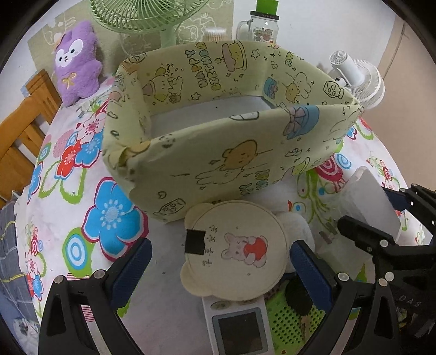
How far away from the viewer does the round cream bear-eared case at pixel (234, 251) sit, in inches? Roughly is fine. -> about 4in
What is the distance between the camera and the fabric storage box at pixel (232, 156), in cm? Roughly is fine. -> about 8cm
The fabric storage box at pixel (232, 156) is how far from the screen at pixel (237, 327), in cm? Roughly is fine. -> about 11cm
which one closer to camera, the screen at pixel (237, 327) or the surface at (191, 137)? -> the surface at (191, 137)
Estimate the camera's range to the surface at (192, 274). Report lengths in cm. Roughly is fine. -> about 10cm
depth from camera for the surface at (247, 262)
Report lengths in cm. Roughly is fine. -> about 10cm
